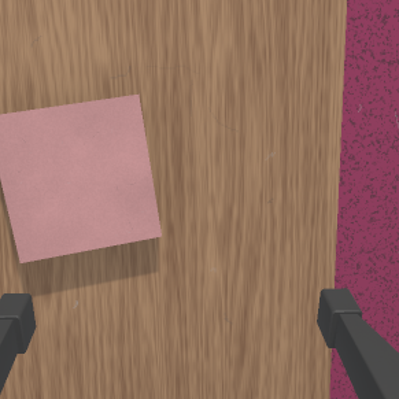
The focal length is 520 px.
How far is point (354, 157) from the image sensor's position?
0.745 feet

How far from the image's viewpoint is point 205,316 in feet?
0.729

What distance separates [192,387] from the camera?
0.743 ft

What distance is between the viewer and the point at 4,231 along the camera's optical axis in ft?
0.652

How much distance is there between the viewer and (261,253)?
0.223 meters

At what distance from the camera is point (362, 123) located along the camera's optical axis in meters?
0.225

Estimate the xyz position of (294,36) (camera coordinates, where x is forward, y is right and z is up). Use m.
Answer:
(0.212, 0.038, 0.065)

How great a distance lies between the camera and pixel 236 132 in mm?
213

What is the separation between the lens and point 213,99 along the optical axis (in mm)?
209

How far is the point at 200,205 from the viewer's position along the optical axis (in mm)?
214
